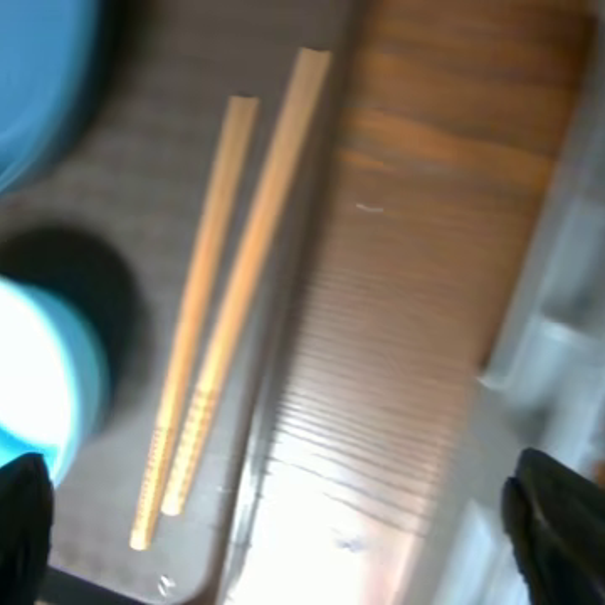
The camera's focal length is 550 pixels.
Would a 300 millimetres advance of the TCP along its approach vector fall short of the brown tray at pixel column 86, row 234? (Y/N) N.
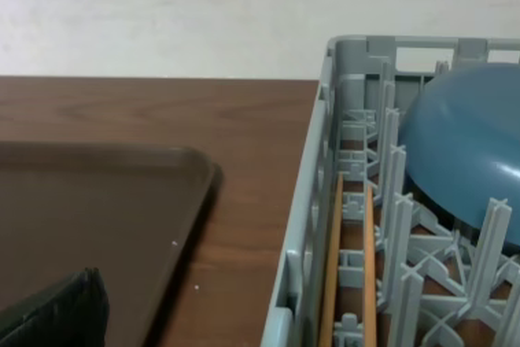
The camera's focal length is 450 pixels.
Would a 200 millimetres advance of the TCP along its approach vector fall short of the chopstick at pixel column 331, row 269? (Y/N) N.
